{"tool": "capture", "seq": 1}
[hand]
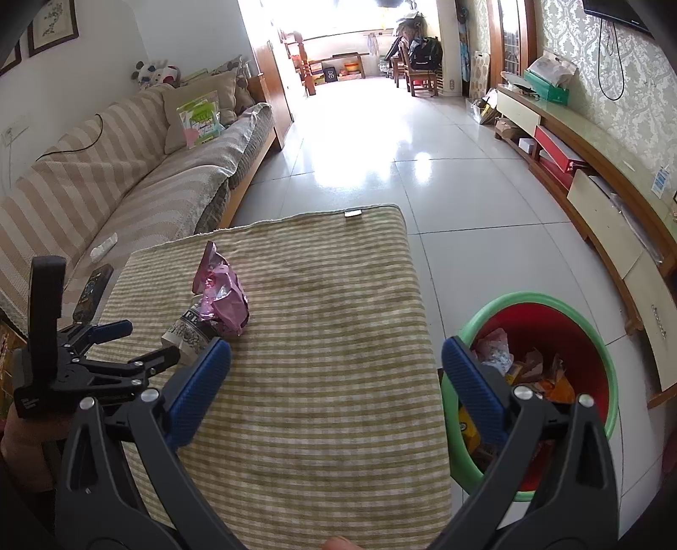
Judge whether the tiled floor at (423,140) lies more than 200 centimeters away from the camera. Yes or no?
no

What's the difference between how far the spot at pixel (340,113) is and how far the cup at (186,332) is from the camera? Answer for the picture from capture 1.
191.0 centimeters

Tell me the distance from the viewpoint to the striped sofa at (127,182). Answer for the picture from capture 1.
91.5 centimeters

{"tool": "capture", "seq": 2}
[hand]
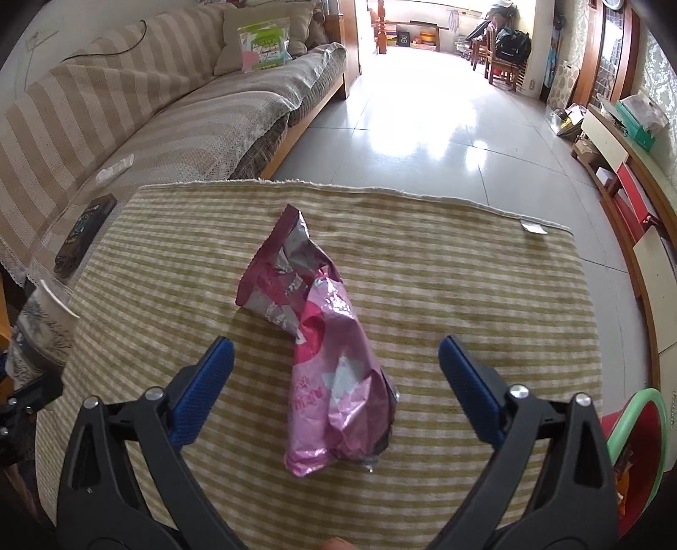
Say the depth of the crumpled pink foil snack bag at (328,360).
10.3 centimeters

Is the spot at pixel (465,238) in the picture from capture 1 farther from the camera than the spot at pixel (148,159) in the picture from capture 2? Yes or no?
yes

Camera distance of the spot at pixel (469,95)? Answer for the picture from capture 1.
208.9 centimeters

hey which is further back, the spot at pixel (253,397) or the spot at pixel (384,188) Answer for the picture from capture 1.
the spot at pixel (384,188)

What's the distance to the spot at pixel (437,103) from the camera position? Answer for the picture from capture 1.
205.4 centimeters

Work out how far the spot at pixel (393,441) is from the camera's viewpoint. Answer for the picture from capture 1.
17.8 centimeters

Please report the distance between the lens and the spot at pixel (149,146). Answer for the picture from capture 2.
52.2 centimeters

